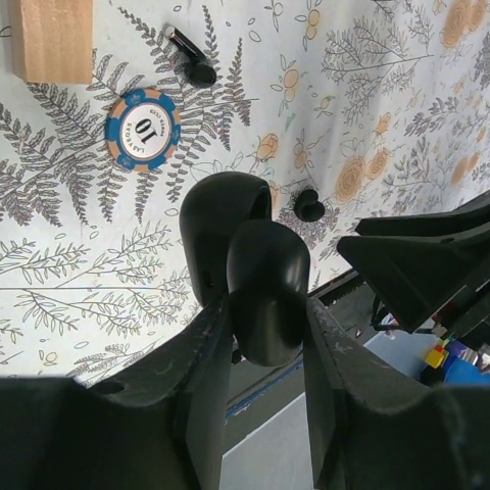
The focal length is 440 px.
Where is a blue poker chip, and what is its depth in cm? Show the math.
Location: (142, 125)
Edge pixels: (142, 89), (142, 170)
Apparent span = 170 - 89 = 81 px
Actual span ≈ 3.9 cm
Distance = focal length * actual span / apparent span = 440 * 3.9 / 81 = 21.2 cm
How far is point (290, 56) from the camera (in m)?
0.261
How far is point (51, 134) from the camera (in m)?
0.182
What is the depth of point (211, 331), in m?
0.108
